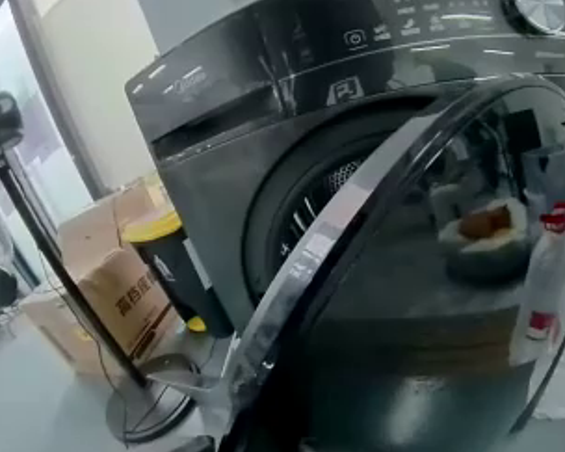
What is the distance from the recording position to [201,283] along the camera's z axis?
104.0cm

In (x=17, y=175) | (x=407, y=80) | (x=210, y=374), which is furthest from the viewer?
(x=17, y=175)

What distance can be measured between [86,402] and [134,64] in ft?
5.775

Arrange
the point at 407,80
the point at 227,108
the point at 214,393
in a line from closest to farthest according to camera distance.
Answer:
the point at 407,80 → the point at 227,108 → the point at 214,393

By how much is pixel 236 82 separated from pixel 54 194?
2.270 m

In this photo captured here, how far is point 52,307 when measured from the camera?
3.030ft

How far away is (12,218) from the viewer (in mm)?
1994

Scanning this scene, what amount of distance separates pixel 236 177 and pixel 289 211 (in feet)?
0.264

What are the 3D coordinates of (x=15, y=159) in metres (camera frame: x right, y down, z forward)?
(-2.093, -0.672, 1.743)

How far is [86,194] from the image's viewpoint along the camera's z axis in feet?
5.751

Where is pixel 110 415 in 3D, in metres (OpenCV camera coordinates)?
(-0.688, 0.729, 0.823)

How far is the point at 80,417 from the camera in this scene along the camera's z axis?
0.877m

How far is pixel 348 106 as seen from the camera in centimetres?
30.1

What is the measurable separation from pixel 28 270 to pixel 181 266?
8.705 ft

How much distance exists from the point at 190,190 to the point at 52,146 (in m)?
1.996

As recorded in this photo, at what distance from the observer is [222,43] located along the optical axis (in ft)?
0.999

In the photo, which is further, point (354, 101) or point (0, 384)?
point (0, 384)

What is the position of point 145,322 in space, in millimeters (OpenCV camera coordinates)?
(-675, 457, 1223)

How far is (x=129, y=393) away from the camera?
904mm

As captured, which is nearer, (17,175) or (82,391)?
(82,391)

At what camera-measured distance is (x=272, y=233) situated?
0.398 m

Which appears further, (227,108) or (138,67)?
(138,67)

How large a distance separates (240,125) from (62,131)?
1.937m
